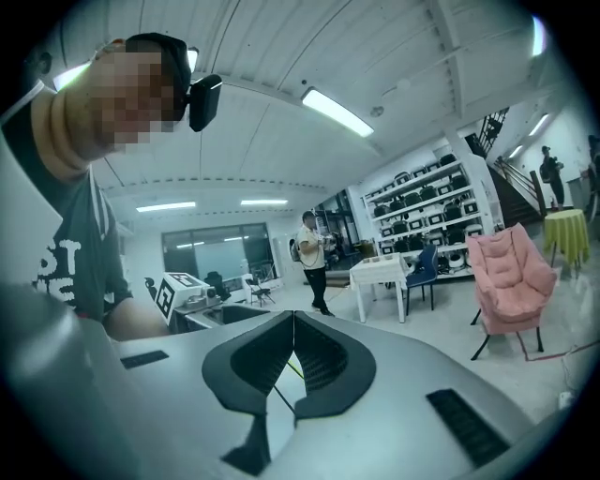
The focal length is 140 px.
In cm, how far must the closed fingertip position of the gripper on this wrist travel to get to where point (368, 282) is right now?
176.4

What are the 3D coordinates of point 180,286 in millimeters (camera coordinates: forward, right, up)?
(196, -207, -82)

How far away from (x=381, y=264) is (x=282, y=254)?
3579 mm

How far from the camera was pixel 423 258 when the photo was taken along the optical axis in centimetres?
155.0

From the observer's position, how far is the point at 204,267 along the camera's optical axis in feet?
12.39

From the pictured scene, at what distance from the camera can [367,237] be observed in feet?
21.65

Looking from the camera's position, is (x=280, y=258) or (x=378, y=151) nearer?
(x=378, y=151)

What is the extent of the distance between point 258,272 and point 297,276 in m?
1.37

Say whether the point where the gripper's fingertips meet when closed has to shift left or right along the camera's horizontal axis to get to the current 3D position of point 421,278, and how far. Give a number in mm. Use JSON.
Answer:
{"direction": "right", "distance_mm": 1573}

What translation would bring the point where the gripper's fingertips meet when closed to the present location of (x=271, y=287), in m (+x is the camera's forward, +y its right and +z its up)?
(4.427, -0.928, -1.547)

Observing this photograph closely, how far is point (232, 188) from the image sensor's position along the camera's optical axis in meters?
2.68

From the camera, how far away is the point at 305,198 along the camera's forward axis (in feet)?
13.62

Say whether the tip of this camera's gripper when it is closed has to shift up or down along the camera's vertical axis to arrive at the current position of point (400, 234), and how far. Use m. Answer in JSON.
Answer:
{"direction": "up", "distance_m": 0.137}

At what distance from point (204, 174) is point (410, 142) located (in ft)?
13.56

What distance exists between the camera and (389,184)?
8.082ft

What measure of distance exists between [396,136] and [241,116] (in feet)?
8.86

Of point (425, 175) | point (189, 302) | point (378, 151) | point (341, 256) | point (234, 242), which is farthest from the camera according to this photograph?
point (341, 256)

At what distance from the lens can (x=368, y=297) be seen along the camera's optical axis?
7.866ft

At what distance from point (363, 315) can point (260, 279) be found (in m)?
3.70

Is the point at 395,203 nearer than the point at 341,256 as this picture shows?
Yes

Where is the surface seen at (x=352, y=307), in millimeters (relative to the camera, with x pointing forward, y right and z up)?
(2251, 938, -1185)

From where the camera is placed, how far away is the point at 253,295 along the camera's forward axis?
388.3 cm

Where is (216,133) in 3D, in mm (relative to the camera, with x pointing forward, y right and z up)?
(1486, -1130, 1439)

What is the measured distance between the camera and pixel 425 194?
1913mm

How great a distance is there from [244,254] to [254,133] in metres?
3.67

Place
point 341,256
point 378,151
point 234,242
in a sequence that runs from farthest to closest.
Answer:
point 341,256
point 234,242
point 378,151
